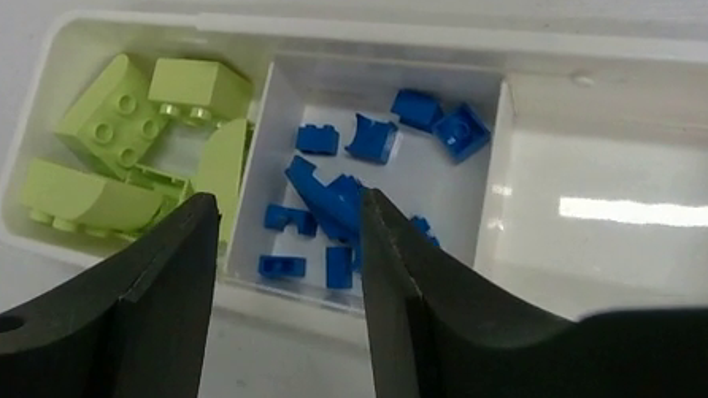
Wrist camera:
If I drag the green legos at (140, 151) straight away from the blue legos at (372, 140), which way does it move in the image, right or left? Left.
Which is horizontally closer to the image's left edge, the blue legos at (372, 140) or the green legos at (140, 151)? The green legos.
